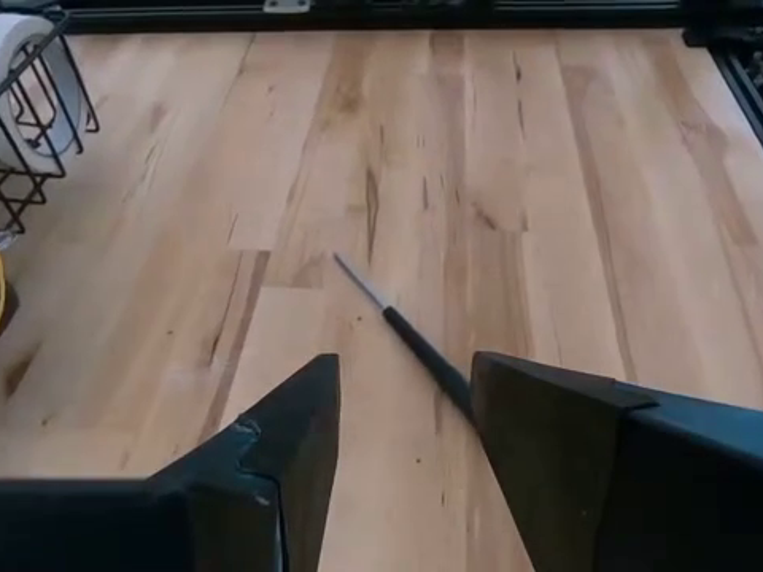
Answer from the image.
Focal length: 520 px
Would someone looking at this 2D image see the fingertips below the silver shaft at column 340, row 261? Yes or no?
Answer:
yes
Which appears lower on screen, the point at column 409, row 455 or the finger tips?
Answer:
the point at column 409, row 455
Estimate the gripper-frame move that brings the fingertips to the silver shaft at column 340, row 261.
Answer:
left 3 cm, then down 5 cm, then forward 24 cm
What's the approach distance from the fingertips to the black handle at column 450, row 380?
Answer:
around 15 cm
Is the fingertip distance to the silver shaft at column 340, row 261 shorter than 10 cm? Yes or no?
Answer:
no
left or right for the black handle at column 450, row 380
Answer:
right
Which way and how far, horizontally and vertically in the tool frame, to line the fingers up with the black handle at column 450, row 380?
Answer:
right 4 cm, then down 9 cm
